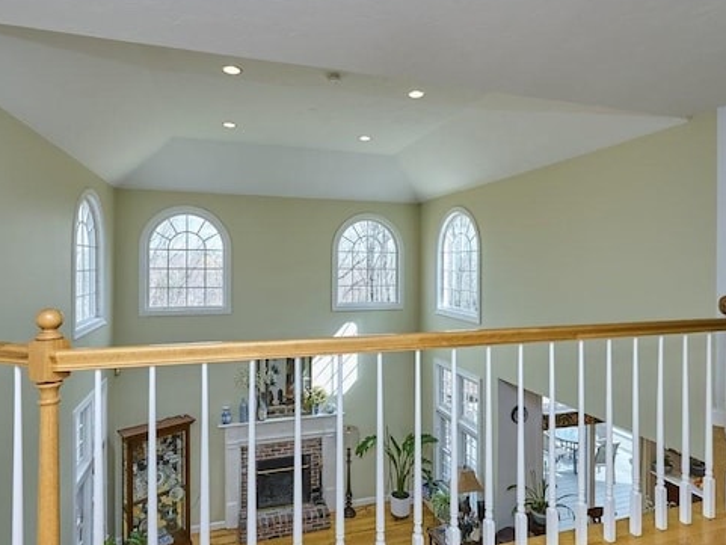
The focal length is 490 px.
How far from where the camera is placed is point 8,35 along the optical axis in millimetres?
2697

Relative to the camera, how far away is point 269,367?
24.2ft

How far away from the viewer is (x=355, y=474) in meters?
7.65

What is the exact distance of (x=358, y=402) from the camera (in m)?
7.67

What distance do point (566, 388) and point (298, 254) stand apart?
434 centimetres

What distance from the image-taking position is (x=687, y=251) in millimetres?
3718

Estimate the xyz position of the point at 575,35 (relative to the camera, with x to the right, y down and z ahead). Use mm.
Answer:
(987, -1098, 2328)

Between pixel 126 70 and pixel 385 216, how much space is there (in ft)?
16.0

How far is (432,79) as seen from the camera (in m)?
2.84

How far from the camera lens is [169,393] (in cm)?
679

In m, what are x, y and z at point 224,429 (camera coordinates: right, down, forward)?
(-2.06, 2.33, 7.08)

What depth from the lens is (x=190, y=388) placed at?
22.9 ft

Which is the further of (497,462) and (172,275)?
(172,275)

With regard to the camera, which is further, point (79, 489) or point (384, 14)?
point (79, 489)

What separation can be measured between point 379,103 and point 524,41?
8.24 ft

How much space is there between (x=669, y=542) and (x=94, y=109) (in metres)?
4.78

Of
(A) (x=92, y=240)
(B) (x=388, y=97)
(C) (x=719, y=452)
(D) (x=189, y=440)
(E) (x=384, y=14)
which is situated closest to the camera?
(E) (x=384, y=14)

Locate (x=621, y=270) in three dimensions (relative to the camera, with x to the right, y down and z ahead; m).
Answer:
(2.26, -0.01, 4.31)

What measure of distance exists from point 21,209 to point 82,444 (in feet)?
9.80

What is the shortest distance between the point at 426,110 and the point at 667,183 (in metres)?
2.29

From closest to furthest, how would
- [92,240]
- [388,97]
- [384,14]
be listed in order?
[384,14]
[388,97]
[92,240]

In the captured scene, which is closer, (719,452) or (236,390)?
(719,452)

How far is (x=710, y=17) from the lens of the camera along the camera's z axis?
2.15 m
